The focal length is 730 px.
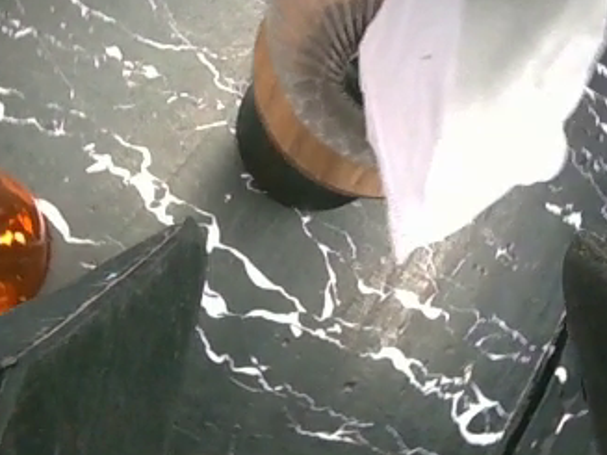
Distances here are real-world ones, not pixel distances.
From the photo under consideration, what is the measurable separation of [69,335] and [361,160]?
0.192 metres

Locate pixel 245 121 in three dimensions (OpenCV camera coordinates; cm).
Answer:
(-3.1, -5.8, 40.0)

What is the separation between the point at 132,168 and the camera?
0.409 m

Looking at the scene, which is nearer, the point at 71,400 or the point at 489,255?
the point at 71,400

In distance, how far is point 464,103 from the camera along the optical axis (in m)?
0.173

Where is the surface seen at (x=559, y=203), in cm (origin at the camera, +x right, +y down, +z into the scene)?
(15.9, -1.5, 43.9)

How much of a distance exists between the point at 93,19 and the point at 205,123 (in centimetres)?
8.4

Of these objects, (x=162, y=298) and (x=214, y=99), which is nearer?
(x=162, y=298)

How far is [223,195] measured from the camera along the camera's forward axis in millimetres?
414

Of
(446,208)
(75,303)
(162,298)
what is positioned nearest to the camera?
(75,303)

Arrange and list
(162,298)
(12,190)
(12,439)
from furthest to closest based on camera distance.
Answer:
1. (12,190)
2. (162,298)
3. (12,439)

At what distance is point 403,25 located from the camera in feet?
0.666

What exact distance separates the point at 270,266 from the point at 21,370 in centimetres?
33.1

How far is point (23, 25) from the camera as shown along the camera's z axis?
405 mm

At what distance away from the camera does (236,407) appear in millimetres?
409

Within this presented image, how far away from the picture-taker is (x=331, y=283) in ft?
1.374

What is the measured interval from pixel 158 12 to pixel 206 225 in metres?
0.124

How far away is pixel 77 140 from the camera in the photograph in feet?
1.331

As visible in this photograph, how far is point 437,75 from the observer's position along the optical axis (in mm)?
178

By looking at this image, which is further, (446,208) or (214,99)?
(214,99)

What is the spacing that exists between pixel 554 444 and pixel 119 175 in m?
0.296

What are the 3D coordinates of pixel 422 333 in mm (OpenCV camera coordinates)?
(69, 61, 424)

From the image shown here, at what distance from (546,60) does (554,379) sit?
0.998ft
